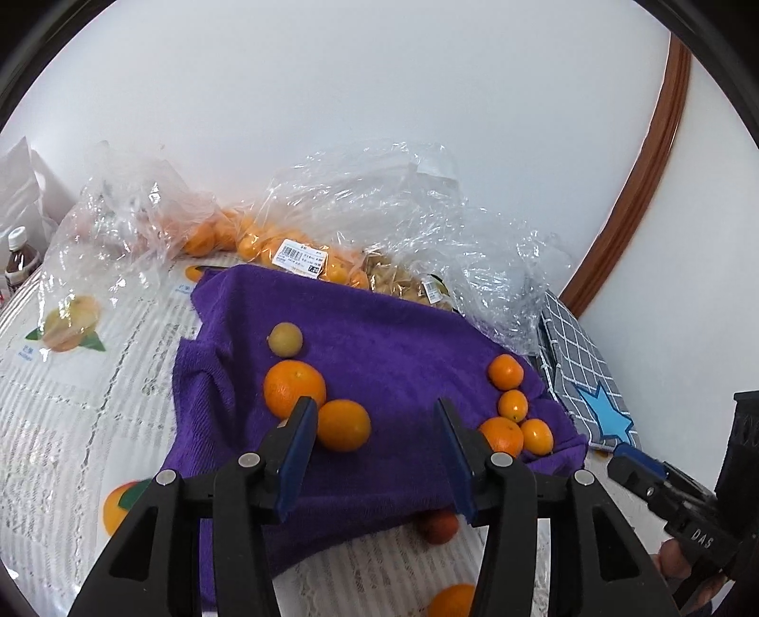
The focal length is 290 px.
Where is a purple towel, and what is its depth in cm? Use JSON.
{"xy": [394, 361], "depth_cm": 27.7}
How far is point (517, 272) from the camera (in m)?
0.36
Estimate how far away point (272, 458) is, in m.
0.08
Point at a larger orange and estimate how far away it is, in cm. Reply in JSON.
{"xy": [294, 387], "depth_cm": 16.8}
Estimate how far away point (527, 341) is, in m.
0.34
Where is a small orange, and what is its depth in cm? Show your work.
Pixel: (343, 425)
Edges: (344, 399), (344, 452)
Apparent span = 452 - 399 = 53 px
Physical span ~ 3.2 cm
Depth = focal length * physical span / apparent span = 290 * 3.2 / 53 = 17.5 cm
